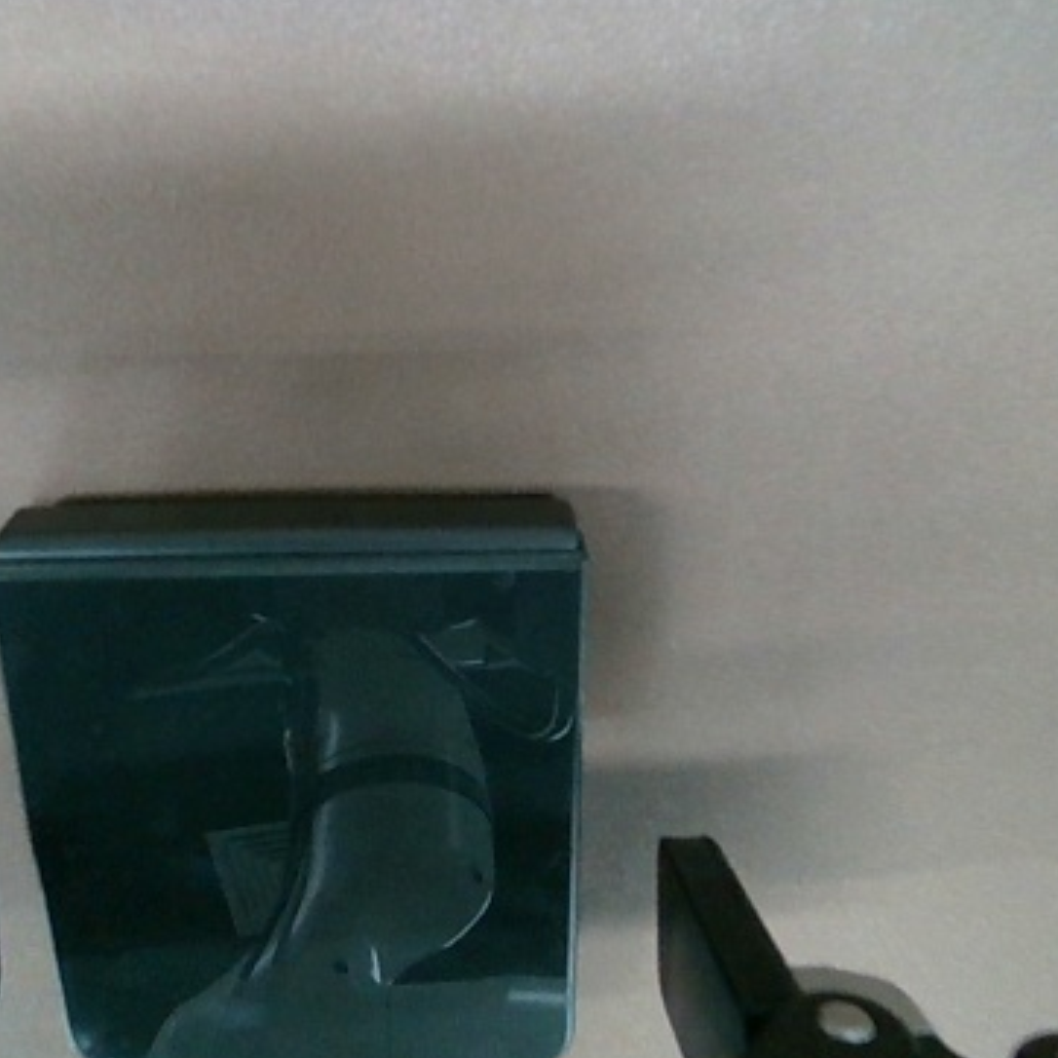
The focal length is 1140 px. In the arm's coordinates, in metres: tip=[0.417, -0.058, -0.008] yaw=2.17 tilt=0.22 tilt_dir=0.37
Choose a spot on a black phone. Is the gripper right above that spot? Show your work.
Black phone: pixel (282, 714)
Spot straight below the gripper: (327, 863)
Error right in the image: about -0.002 m
Error up in the image: about 0.036 m
Image right, in the arm's axes = (cos(yaw), sin(yaw)) = (cos(2.17), sin(2.17)) = (-0.564, 0.826)
Image up, in the arm's axes = (-sin(yaw), cos(yaw)) = (-0.826, -0.564)
Move = error right * image right + error up * image up = -0.002 * (-0.564, 0.826) + 0.036 * (-0.826, -0.564) = (-0.029, -0.022) m
Target = tip + move = (0.417, -0.058) + (-0.029, -0.022) = (0.388, -0.080) m
Distance to move = sqrt((-0.029)^2 + (-0.022)^2) = 0.036 m
Lined up (within 0.02 m)? 0.036 >= 0.02, so no
